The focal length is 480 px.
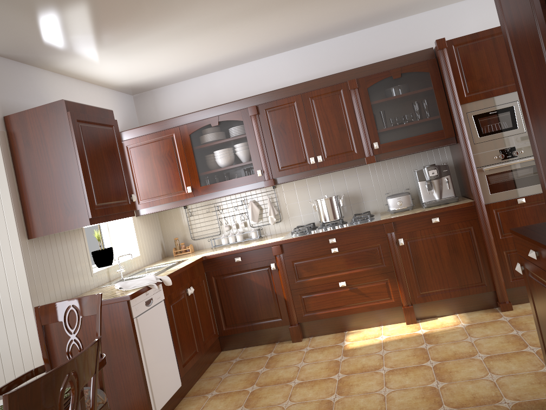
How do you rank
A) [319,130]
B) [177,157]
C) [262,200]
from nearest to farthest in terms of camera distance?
[319,130]
[177,157]
[262,200]

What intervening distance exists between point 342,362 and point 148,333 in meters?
1.29

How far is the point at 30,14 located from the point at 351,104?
2354 mm

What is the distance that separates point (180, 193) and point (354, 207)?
156cm

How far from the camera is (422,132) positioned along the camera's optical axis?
3727 mm

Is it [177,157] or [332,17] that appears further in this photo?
[177,157]

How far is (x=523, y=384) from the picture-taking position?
8.10 feet

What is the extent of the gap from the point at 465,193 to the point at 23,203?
326 centimetres

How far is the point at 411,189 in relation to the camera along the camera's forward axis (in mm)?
4219

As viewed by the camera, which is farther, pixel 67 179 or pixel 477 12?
pixel 477 12

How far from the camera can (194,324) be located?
3.66 meters

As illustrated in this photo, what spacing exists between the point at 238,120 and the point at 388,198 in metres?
1.41

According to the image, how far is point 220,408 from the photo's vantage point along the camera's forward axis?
9.87 feet

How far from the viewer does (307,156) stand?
393cm

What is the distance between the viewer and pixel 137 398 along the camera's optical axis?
113 inches

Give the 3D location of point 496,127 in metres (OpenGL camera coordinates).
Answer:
(1.65, 0.57, -3.51)

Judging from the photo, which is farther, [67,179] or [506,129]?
[506,129]

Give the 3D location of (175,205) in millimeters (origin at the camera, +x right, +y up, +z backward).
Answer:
(-854, -1, -4215)

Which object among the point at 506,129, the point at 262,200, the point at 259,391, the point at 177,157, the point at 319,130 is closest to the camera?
the point at 259,391

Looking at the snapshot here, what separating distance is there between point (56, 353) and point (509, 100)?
3.51m

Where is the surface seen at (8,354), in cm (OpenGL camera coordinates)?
(-153, -86, -285)

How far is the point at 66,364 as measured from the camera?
44.8 inches

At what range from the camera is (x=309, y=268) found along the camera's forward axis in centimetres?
387
